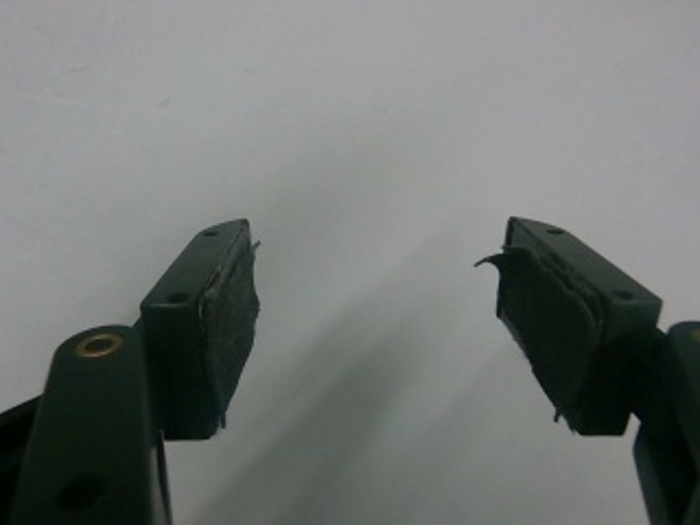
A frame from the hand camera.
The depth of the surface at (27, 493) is 1.9 inches.
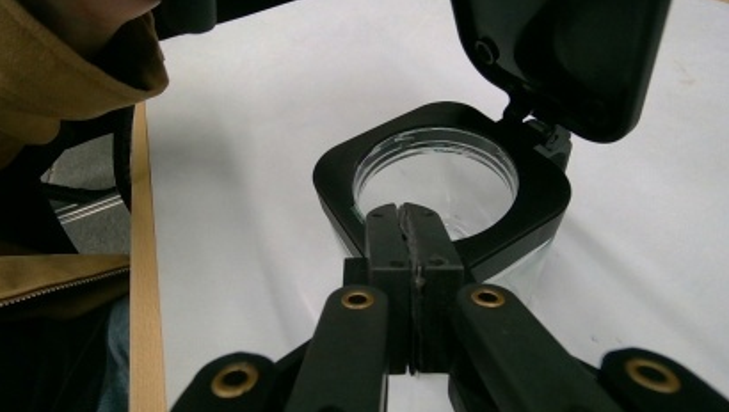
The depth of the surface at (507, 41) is 5.1 inches.
